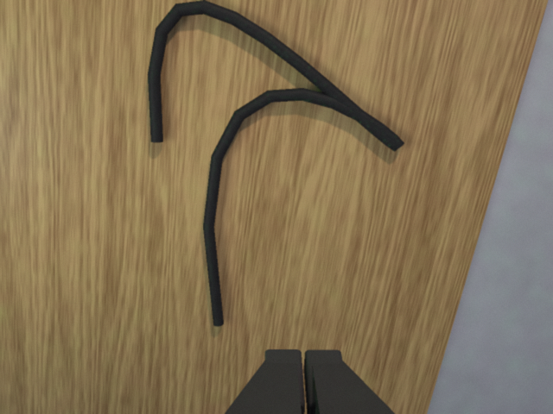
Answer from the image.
Is distance camera to the surface at (40,25) smaller than 10 centimetres?
No
Assess if the surface at (126,27) is at a larger distance from the camera than the surface at (412,350).
No
i need the depth for the surface at (266,297)
29.1 centimetres
